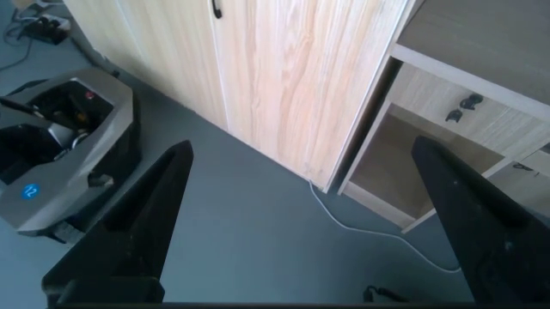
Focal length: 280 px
nearer the camera, the cabinet at (x=292, y=76) or the floor at (x=258, y=224):
The cabinet
closer to camera (the spot at (x=399, y=148) vs the spot at (x=463, y=39)):
The spot at (x=463, y=39)
the spot at (x=24, y=276) depth estimate:
91.4 centimetres
